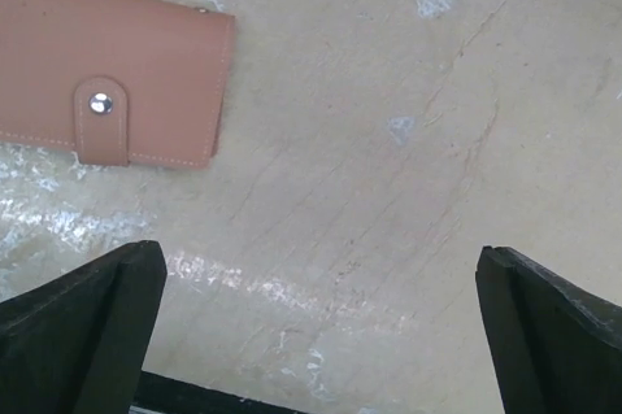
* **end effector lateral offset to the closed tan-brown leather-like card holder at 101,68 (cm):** 10 to the left
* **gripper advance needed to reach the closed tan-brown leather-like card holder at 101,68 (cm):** 12
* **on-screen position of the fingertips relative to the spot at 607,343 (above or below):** above
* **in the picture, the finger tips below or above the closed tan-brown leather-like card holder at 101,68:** below
